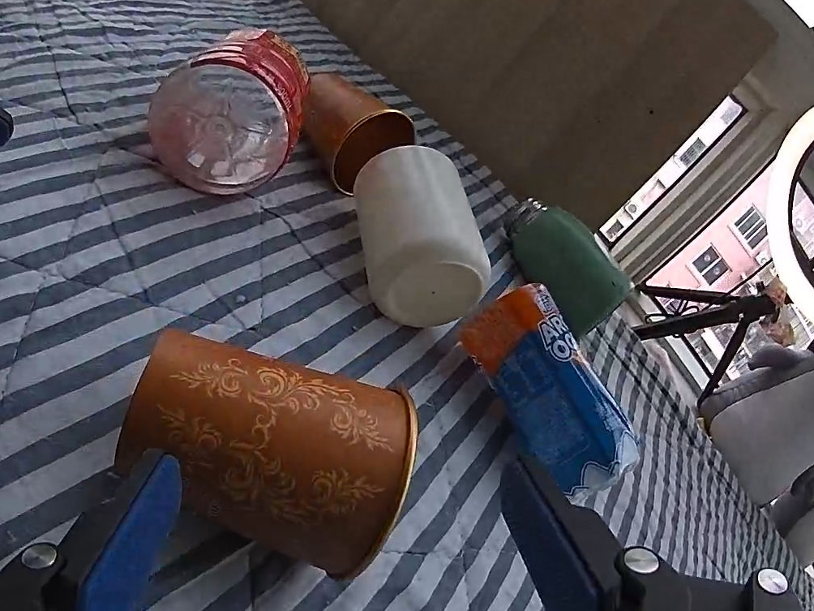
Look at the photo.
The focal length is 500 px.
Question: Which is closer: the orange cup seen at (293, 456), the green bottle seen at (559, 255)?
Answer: The orange cup.

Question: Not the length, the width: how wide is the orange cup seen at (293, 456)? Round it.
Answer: Approx. 6 cm.

